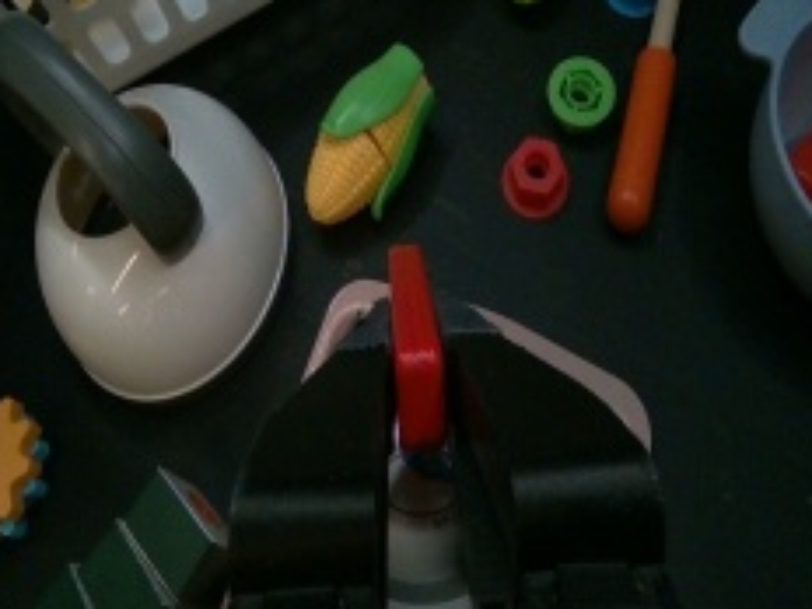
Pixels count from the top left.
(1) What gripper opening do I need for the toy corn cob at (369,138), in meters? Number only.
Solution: 0.045
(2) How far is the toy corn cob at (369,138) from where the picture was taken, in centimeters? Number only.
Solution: 26.4
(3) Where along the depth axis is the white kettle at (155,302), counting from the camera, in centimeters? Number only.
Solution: 23.2
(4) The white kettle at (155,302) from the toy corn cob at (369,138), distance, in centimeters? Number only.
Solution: 11.1
